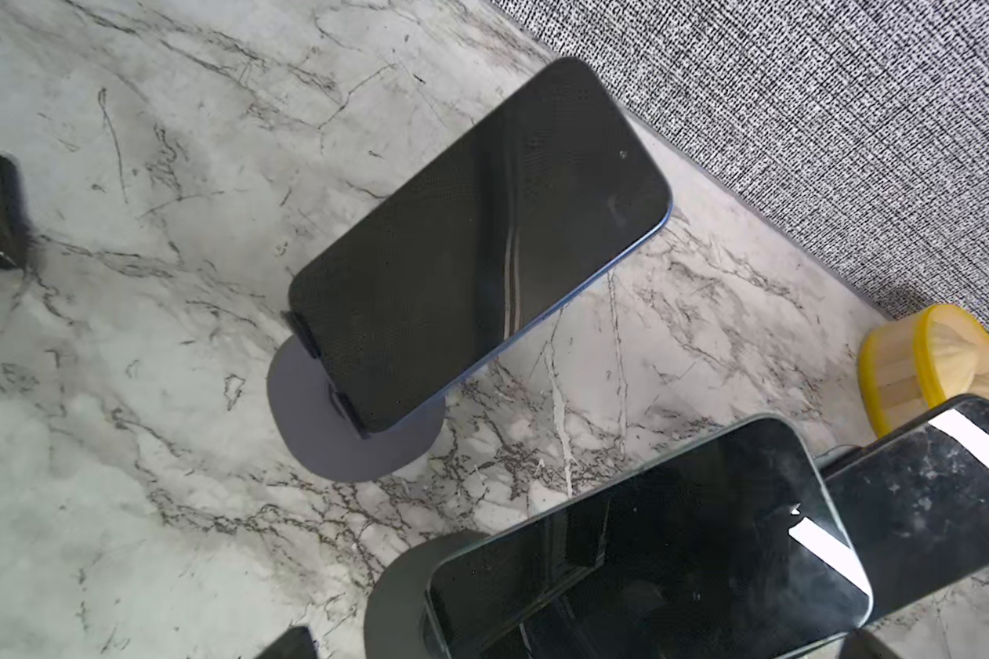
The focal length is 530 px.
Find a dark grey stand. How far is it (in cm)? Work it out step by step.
Position in the image: (345, 454)
Edge pixels: (268, 391), (423, 455)
Size in pixels = √((423 − 268)² + (455 − 391)²) = 168 px
True size ≈ 7.8 cm
Distance = focal length × true size ÷ size in pixels = 530 × 7.8 ÷ 168 = 24.6 cm
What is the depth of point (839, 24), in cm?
40.4
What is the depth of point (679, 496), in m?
0.177
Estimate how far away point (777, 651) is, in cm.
17.0
